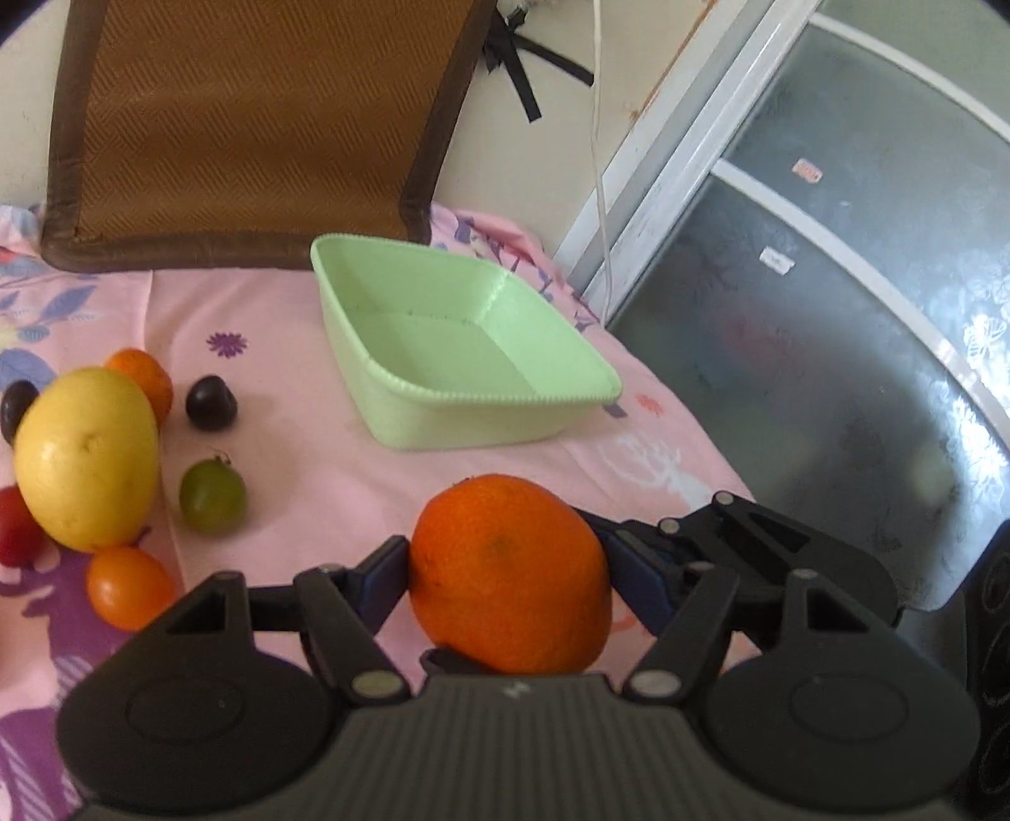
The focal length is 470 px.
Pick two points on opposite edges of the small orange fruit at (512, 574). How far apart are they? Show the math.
Physical span ~ 5.6 cm
Opposite edges: (409, 574), (608, 574)
Apparent span = 608 - 409 = 199 px
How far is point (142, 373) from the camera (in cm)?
14.9
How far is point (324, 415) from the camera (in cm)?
23.0
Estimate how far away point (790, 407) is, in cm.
46.6
